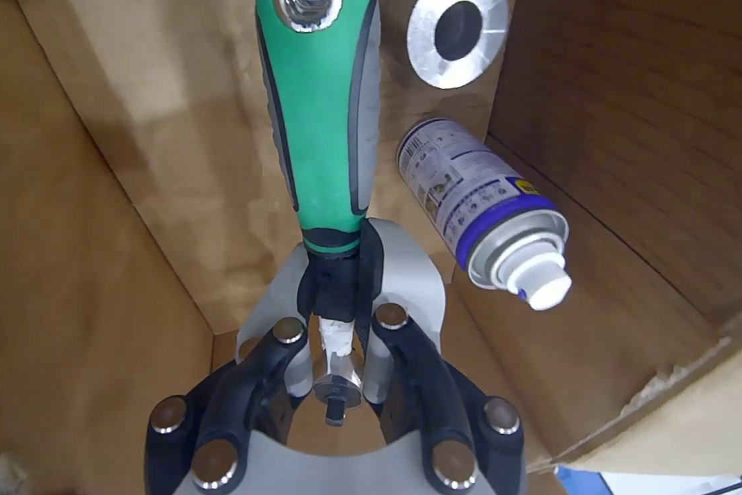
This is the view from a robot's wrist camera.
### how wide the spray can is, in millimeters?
45 mm

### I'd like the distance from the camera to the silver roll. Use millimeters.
118 mm

